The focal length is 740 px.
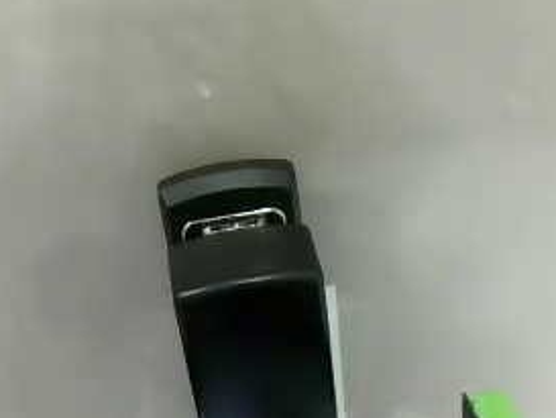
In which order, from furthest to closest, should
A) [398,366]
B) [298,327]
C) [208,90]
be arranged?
[398,366], [208,90], [298,327]

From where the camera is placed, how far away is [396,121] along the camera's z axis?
0.179 metres

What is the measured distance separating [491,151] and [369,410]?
0.078 m

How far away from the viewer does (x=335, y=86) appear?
0.175 meters

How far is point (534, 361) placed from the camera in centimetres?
20.3

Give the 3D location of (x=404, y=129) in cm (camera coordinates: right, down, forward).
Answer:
(3.1, -2.0, 18.0)

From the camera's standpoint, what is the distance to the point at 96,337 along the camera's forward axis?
0.604ft

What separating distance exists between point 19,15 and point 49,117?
0.083 feet

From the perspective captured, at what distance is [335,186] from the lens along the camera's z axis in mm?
181

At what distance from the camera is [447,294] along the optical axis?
0.634 ft

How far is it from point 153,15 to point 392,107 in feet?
0.200

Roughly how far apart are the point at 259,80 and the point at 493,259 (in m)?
0.078

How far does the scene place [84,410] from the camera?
0.189m

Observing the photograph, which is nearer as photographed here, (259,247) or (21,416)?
(259,247)

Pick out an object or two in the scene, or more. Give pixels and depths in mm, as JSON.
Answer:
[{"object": "stapler", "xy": [261, 412], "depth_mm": 137}]

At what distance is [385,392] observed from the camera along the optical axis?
0.652 ft

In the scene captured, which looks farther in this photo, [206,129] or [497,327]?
[497,327]

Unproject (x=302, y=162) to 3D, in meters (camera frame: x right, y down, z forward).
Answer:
(0.006, -0.011, 0.179)
